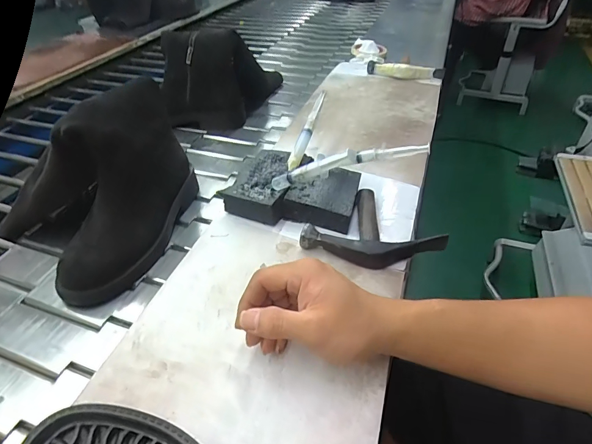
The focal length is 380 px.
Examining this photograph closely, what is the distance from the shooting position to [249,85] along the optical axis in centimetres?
86.3

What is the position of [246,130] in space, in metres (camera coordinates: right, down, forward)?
(-0.107, -0.198, 0.819)

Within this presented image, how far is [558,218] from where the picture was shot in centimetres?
147.1

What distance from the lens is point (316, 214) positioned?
0.473 metres

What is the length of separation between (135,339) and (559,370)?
1.222 feet

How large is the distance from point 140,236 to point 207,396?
0.268 metres

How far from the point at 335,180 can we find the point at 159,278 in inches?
10.56

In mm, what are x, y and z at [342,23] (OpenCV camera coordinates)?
(189, -815, 1550)

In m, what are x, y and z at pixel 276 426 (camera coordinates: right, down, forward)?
(-0.016, 0.167, 0.308)

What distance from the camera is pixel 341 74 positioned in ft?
2.966

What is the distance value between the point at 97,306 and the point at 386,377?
1.156ft

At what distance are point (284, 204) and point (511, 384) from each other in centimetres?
29.9

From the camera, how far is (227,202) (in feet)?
1.630

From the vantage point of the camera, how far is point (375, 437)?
29.9cm

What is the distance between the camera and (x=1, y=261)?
0.529 m

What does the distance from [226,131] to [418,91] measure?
0.427 m

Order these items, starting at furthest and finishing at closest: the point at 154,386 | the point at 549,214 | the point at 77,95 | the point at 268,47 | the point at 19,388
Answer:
the point at 549,214 → the point at 268,47 → the point at 77,95 → the point at 19,388 → the point at 154,386

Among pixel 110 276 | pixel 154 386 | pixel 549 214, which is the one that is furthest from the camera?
pixel 549 214

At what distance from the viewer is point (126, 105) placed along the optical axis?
0.504 meters

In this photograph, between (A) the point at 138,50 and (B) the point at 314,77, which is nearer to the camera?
(B) the point at 314,77

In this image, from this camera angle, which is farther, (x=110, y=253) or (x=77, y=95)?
(x=77, y=95)

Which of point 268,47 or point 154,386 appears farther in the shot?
point 268,47

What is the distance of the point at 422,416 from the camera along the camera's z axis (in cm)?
46.8
